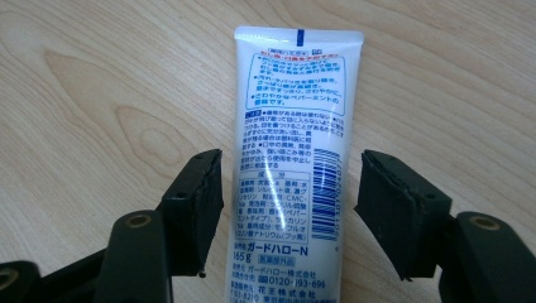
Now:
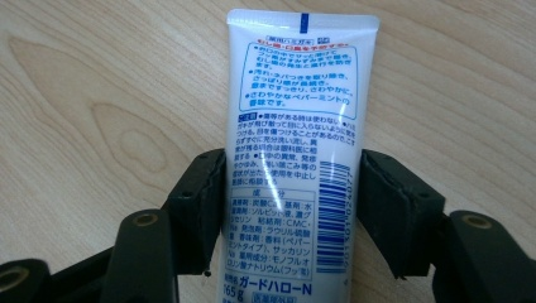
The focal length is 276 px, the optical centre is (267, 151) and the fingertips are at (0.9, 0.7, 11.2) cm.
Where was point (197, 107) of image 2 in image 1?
[208, 109]
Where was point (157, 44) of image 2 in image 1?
[173, 56]
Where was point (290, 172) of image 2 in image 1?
[289, 157]
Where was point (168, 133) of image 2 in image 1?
[183, 131]
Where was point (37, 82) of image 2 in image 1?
[68, 89]
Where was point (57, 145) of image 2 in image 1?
[85, 143]
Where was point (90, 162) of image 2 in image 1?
[113, 157]
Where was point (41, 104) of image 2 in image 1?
[71, 107]
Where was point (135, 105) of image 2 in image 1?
[154, 108]
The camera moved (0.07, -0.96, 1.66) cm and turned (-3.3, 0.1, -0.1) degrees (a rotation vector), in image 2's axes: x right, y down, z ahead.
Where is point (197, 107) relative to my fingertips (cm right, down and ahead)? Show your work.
In image 1: (208, 109)
Lens distortion: small
Without the rotation = (208, 109) rotated by (3.3, -0.1, 0.1) degrees = (207, 92)
Parallax in y = 92 - 107 = -15 px
Pixels from centre = 92 - 151 = -59 px
Depth = (focal length · move down - pixels from centre · move ahead) / parallax = (276 · (-0.96) - (-59) · 1.66) / (-15) = (-264.96 - (-97.94)) / (-15) = -167.02 / (-15) = 11.1 cm
Right of the camera = (x - centre x) · depth / focal length = (197 - 267) · 11.1 / 276 = -2.8 cm
Down from the camera = (y - centre y) · depth / focal length = (107 - 151) · 11.1 / 276 = -1.8 cm
From the fingertips = (right, down, depth) - fingertips = (-2.8, -1.8, 11.1) - (0.9, 0.7, 11.2) = (-3.7, -2.5, -0.1) cm
If I closed now, would that point be between the fingertips? no
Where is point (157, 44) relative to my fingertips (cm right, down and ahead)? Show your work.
In image 1: (173, 56)
Lens distortion: small
Without the rotation = (173, 56) rotated by (3.3, -0.1, 0.1) degrees = (171, 38)
Parallax in x = 171 - 157 = 14 px
Pixels from centre = 171 - 267 = -96 px
Depth = (focal length · move right - pixels from centre · move ahead) / parallax = (276 · 0.07 - (-96) · 1.66) / 14 = (19.32 - (-159.36)) / 14 = 178.68 / 14 = 12.8 cm
Right of the camera = (x - centre x) · depth / focal length = (157 - 267) · 12.8 / 276 = -5.1 cm
Down from the camera = (y - centre y) · depth / focal length = (44 - 151) · 12.8 / 276 = -5.0 cm
From the fingertips = (right, down, depth) - fingertips = (-5.1, -5.0, 12.8) - (0.9, 0.7, 11.2) = (-6.0, -5.7, 1.6) cm
If I closed now, would that point be between the fingertips? no
